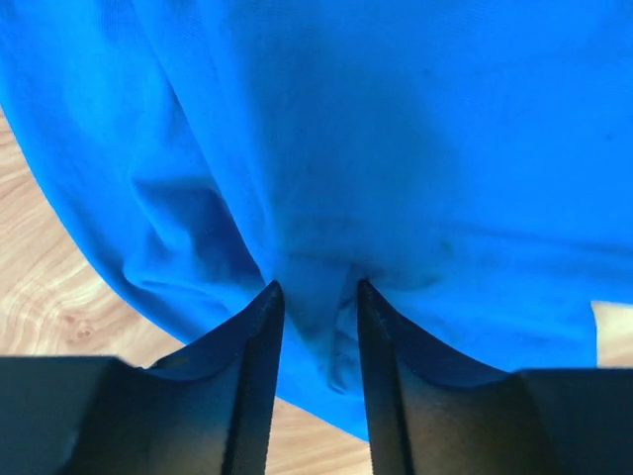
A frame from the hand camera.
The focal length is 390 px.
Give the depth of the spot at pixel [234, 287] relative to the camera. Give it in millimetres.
About 141mm from the camera.
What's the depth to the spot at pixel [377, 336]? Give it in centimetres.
10.0cm.
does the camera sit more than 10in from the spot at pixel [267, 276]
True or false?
False.
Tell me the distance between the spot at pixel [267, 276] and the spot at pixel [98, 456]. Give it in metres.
0.100m
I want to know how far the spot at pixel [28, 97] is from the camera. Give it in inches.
About 4.8in.
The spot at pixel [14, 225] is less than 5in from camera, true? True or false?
False.
